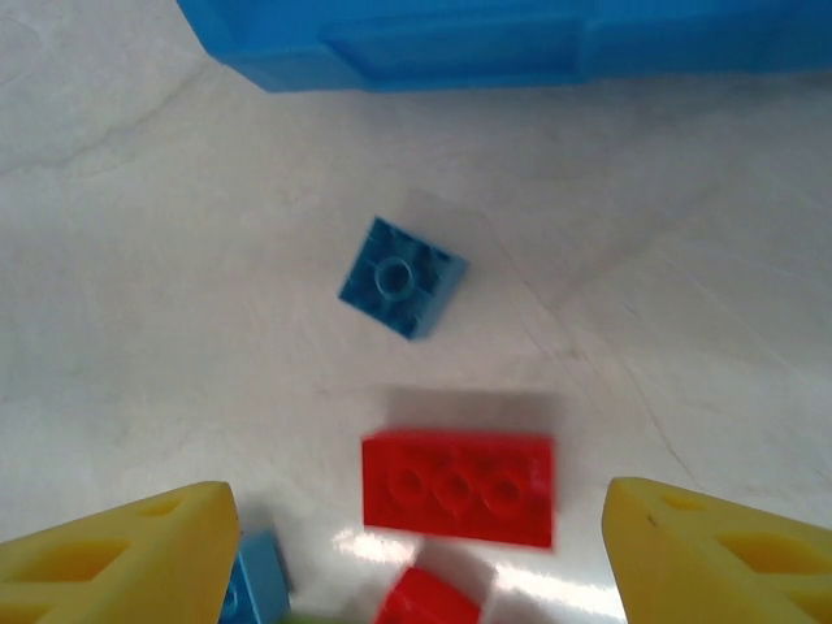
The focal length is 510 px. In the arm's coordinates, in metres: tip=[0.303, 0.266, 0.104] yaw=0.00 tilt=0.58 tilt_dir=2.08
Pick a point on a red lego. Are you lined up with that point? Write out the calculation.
Red lego: at (458, 488)
Spot straight below the gripper: (493, 426)
Offset right in the image ≈ -0.011 m
Offset up in the image ≈ -0.019 m
Image right, in the arm's axes = (cos(yaw), sin(yaw)) = (cos(0.00), sin(0.00)) = (1.000, 0.000)
Image up, in the arm's axes = (-sin(yaw), cos(yaw)) = (0.000, 1.000)
Move = offset right × image right + offset up × image up = -0.011 × (1.000, 0.000) + (-0.019) × (0.000, 1.000) = (-0.011, -0.019) m
Goal = tip + move = (0.303, 0.266) + (-0.011, -0.019) = (0.292, 0.247) m
Length of the move = √((-0.011)² + (-0.019)²) = 0.022 m
Lined up (within 0.02 m)? 0.022 ≥ 0.02, so no
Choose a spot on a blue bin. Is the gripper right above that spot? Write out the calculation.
Blue bin: at (520, 46)
Spot straight below the gripper: (493, 426)
Offset right in the image ≈ 0.015 m
Offset up in the image ≈ 0.109 m
Image right, in the arm's axes = (cos(yaw), sin(yaw)) = (cos(0.00), sin(0.00)) = (1.000, 0.000)
Image up, in the arm's axes = (-sin(yaw), cos(yaw)) = (0.000, 1.000)
Move = offset right × image right + offset up × image up = 0.015 × (1.000, 0.000) + 0.109 × (0.000, 1.000) = (0.015, 0.109) m
Goal = tip + move = (0.303, 0.266) + (0.015, 0.109) = (0.318, 0.375) m
Length of the move = √(0.015² + 0.109²) = 0.110 m
Lined up (within 0.02 m)? 0.110 ≥ 0.02, so no
